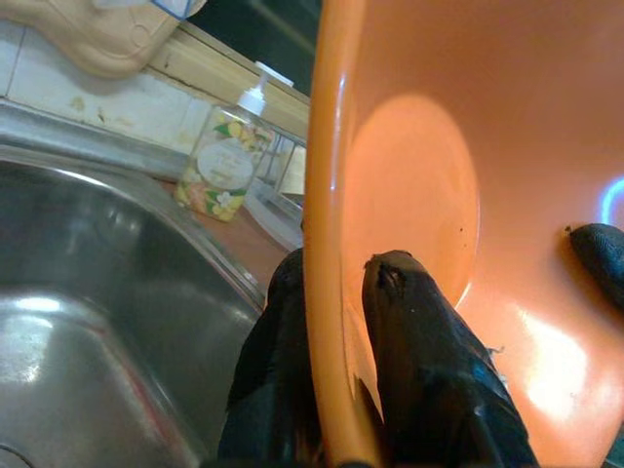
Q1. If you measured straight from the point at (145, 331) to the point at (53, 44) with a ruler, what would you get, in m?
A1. 0.288

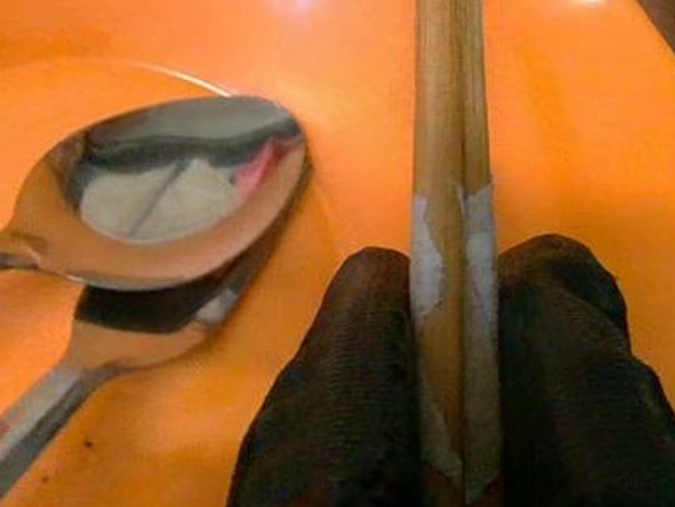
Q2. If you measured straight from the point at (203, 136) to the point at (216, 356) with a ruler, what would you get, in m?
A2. 0.041

